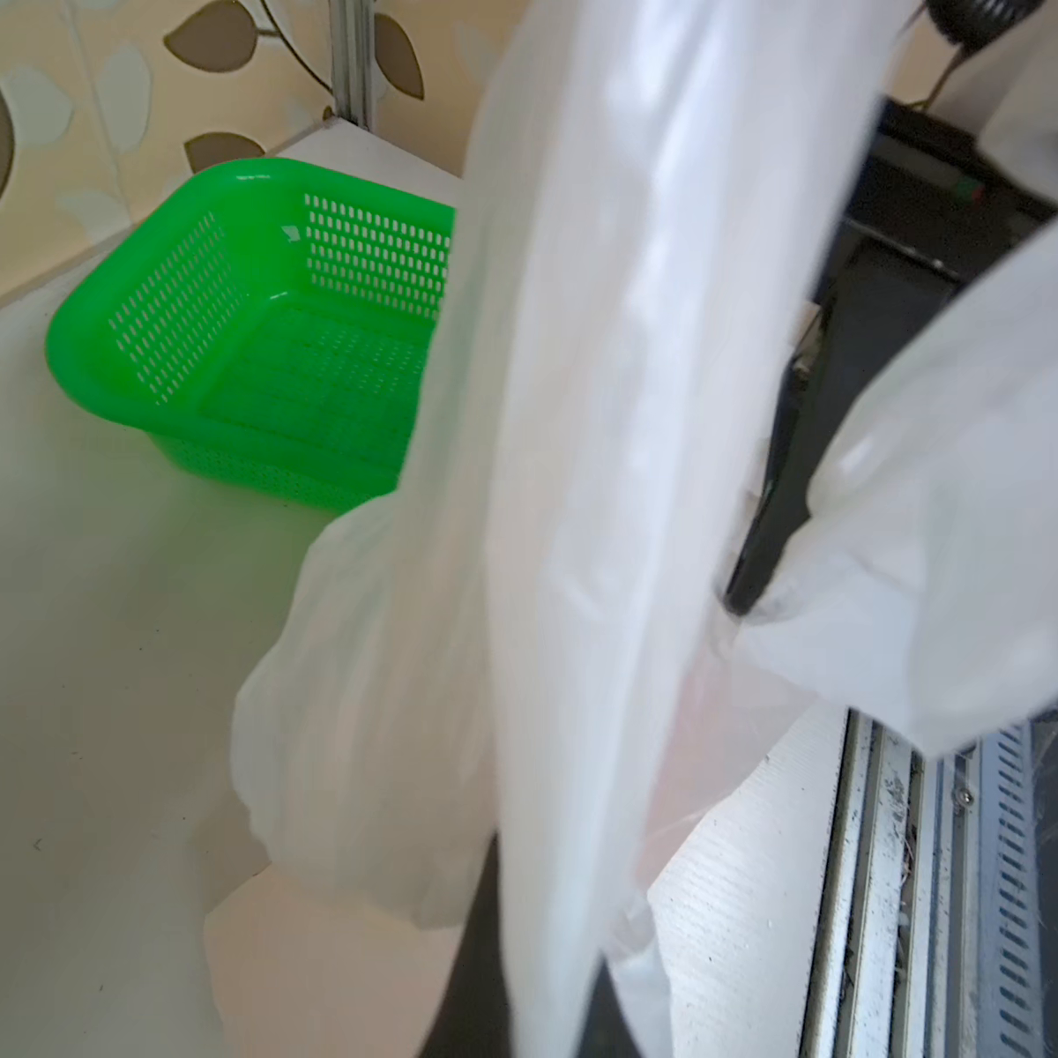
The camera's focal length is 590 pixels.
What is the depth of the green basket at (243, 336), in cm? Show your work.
Real span ≈ 24.4 cm
Edge pixels: (204, 475), (289, 160)
Span in pixels = √((289 − 204)² + (475 − 160)²) = 326 px
Distance = focal length × real span ÷ span in pixels = 590 × 24.4 ÷ 326 = 44.2 cm
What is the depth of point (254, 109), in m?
0.621
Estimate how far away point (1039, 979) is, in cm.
34.7
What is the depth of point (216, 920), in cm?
28.6
